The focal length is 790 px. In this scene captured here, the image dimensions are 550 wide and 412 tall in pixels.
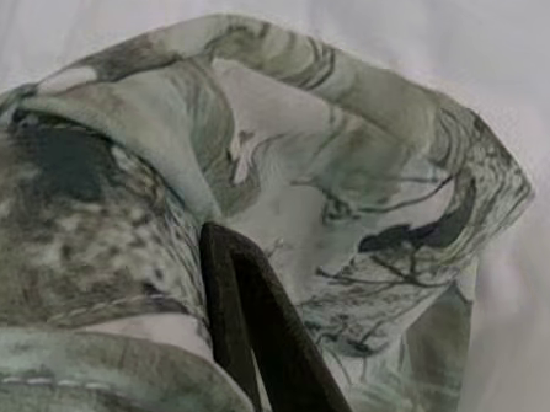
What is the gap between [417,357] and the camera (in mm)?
282

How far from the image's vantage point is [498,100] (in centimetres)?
31.1

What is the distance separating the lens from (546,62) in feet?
1.00

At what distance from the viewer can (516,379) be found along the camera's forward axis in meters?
0.28

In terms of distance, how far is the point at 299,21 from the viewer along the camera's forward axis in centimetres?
35.6

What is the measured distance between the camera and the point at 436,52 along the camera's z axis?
1.069 feet

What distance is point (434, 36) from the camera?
0.33m

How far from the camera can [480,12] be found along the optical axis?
322 mm
